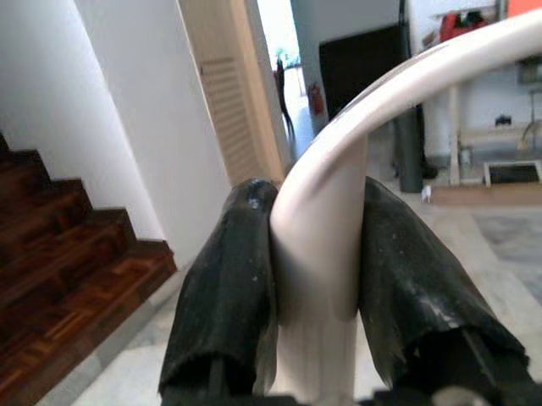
What's the z-distance of the point at (525, 303) from the camera in centimetres? Format: JSON
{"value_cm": 98.5}
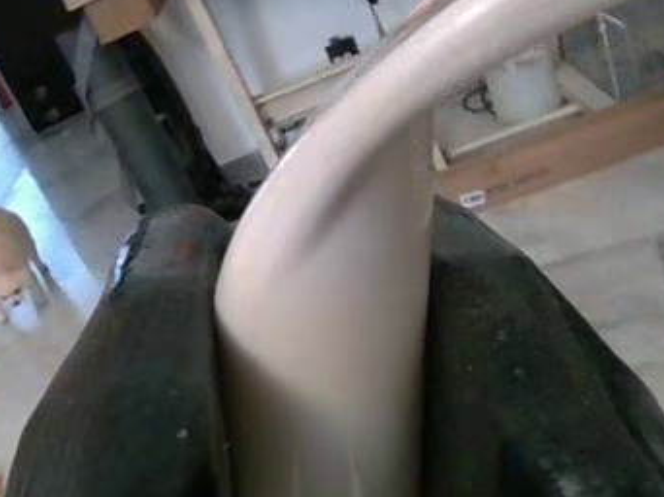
What's the z-distance of the point at (367, 311) from the camera in centimetres? Format: JSON
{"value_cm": 6.6}
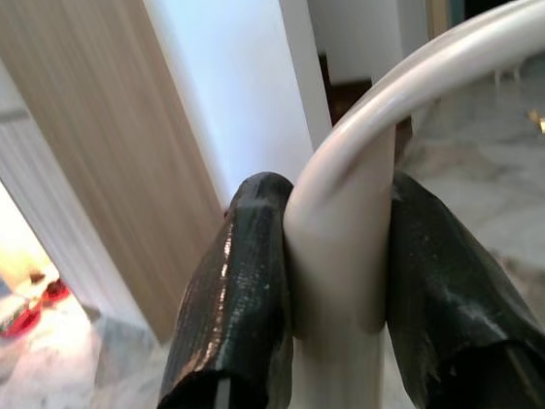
What's the z-distance of the point at (128, 284) from the camera in centimetres? Format: JSON
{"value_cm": 114.0}
